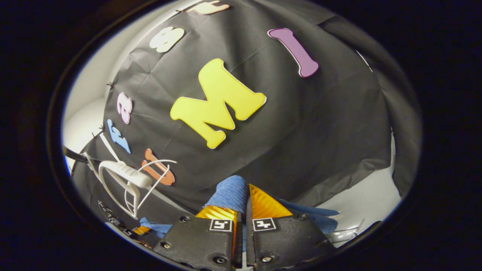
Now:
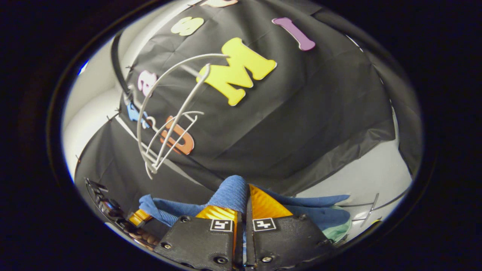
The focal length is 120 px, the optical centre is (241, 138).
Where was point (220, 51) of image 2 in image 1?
[196, 78]
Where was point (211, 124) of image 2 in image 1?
[191, 164]
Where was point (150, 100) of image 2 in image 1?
[128, 127]
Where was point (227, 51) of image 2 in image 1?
[204, 79]
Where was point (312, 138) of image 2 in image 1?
[301, 176]
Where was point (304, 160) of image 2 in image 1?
[291, 195]
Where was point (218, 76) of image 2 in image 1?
[194, 114]
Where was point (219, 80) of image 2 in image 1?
[195, 119]
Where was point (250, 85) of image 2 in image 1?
[232, 126]
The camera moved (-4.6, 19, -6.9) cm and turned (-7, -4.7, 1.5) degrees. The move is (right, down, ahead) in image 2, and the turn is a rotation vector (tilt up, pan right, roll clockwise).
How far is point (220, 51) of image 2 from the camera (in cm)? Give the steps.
Match in image 1: (196, 78)
Lens distortion: too large to triangulate
Estimated depth ≈ 46.2 cm
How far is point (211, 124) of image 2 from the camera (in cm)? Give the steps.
Match in image 1: (191, 164)
Lens distortion: too large to triangulate
Estimated depth ≈ 72.6 cm
